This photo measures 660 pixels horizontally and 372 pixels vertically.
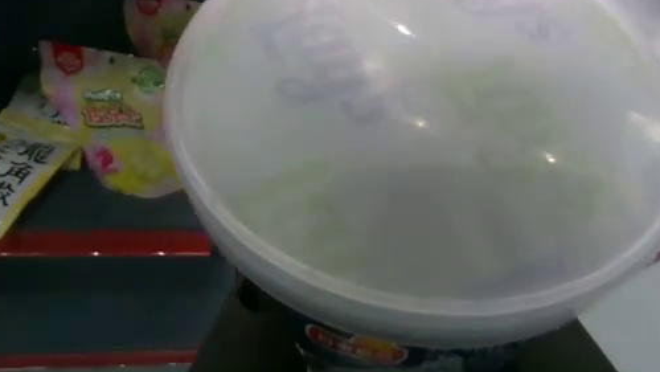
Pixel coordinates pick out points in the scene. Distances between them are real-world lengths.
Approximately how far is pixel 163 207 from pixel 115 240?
7.8cm

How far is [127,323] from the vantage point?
91.8 centimetres

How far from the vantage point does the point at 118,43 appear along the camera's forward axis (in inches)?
27.91

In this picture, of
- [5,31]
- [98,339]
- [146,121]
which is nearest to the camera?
[146,121]

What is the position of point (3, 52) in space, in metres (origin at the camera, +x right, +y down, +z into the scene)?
(-0.519, -0.212, 0.717)

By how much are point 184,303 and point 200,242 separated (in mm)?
374

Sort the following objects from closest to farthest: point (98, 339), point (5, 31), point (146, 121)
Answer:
point (146, 121)
point (5, 31)
point (98, 339)

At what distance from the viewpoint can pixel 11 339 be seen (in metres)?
0.882

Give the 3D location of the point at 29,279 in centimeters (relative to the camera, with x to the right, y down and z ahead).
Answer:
(-64.2, 20.2, 94.9)

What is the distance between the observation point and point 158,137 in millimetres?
577

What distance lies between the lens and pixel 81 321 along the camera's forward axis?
913 millimetres

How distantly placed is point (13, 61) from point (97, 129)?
29.2cm

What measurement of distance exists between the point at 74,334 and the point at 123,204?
437 mm

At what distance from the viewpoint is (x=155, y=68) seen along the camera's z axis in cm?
54.0

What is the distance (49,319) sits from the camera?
0.908 meters

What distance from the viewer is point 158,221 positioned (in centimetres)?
63.1

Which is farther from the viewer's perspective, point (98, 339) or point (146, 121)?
point (98, 339)

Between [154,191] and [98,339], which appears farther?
[98,339]

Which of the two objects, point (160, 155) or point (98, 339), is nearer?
point (160, 155)

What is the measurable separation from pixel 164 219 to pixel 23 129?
0.852ft

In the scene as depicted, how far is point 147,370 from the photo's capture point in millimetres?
971

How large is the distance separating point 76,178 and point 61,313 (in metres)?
0.423

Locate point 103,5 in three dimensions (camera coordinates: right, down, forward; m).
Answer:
(-0.335, -0.267, 0.666)
